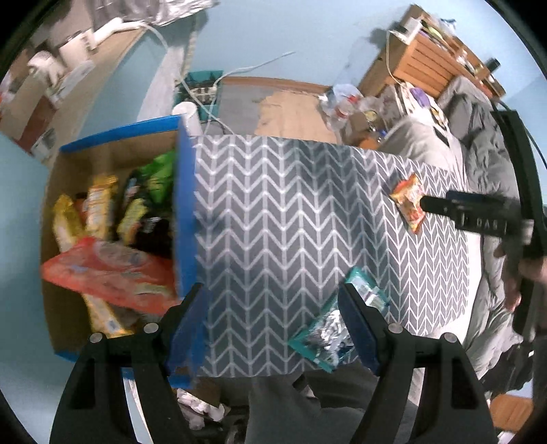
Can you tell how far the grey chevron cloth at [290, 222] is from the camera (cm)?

32.2

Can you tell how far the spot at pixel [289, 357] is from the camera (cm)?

28.3

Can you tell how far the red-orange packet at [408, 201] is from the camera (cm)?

32.3

